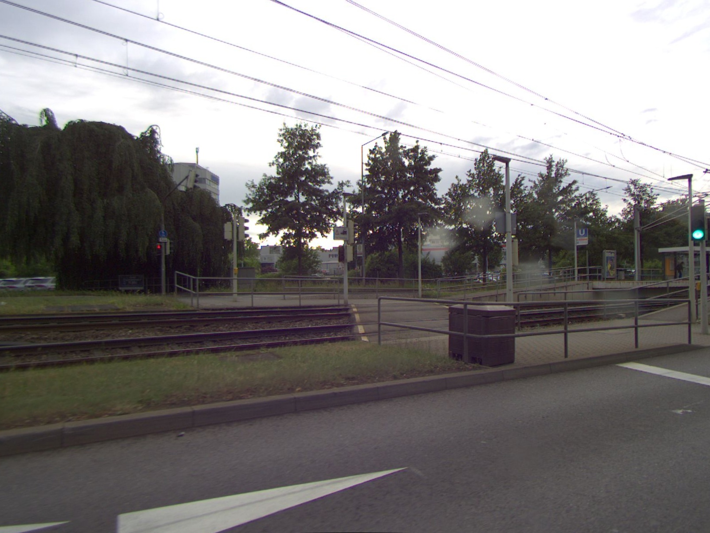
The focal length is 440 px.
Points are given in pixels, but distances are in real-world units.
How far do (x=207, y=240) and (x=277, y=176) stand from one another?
607cm

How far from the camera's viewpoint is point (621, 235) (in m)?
56.6

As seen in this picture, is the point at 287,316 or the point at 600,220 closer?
the point at 287,316

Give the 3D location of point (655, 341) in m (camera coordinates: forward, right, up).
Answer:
(8.21, 5.67, -1.37)

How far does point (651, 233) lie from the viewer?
60.2m

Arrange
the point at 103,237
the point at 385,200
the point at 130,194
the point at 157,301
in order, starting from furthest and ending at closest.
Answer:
1. the point at 385,200
2. the point at 130,194
3. the point at 103,237
4. the point at 157,301

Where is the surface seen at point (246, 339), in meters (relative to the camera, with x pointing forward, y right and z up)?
(9.40, -2.33, -1.50)

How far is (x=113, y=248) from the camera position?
94.8 feet

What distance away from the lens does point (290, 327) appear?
34.3 ft

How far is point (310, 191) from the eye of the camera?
30.5 meters

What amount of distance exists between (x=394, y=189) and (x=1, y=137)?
26.6m

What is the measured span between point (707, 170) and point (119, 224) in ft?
108

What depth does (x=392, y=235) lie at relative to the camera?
1371 inches

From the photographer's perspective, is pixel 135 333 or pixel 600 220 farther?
pixel 600 220

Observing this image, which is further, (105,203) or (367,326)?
(105,203)

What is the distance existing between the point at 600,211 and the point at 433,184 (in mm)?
30204

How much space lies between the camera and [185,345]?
8.69 meters

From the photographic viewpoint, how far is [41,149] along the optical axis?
76.4 ft

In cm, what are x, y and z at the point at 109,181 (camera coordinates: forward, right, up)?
(2500, -1396, 464)

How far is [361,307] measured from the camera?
1436 centimetres

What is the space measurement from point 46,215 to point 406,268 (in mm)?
31717

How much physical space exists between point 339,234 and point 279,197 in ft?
47.1

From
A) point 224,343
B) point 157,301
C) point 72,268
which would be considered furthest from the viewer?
point 72,268
